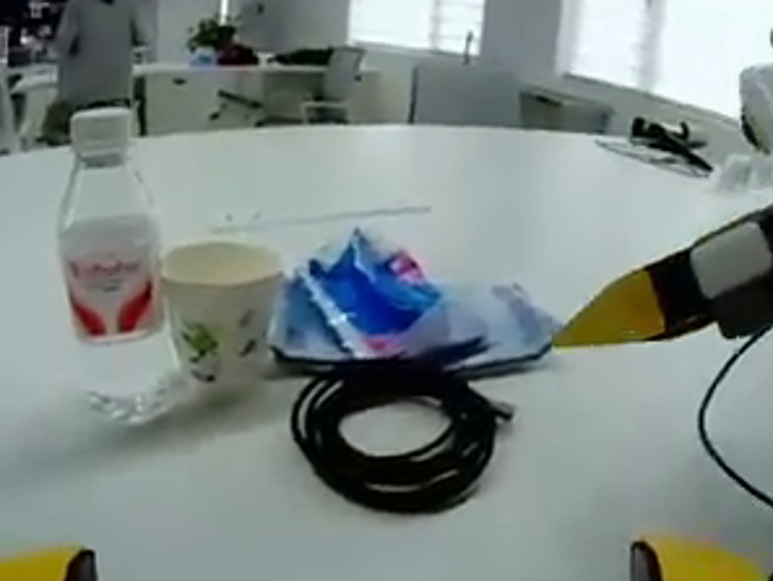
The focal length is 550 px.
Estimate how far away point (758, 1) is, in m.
1.671
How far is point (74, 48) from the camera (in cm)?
224.6
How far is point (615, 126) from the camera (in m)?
2.549
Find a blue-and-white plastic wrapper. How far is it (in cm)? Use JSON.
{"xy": [357, 300], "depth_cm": 41.2}
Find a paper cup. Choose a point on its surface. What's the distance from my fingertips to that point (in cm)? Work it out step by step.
Where the fingertips would meet: pixel (352, 522), depth ≈ 12.4 cm
Paper cup: pixel (219, 285), depth ≈ 28.9 cm
Ahead = object depth - fingertip depth = 28.9 - 12.4 = 16.5 cm
Right of the fingertips ≈ -7.4 cm
Down from the fingertips ≈ -6.3 cm
Distance = sqrt(ahead^2 + right^2 + down^2) = sqrt(16.5^2 + (-7.4)^2 + (-6.3)^2) = 19.1 cm
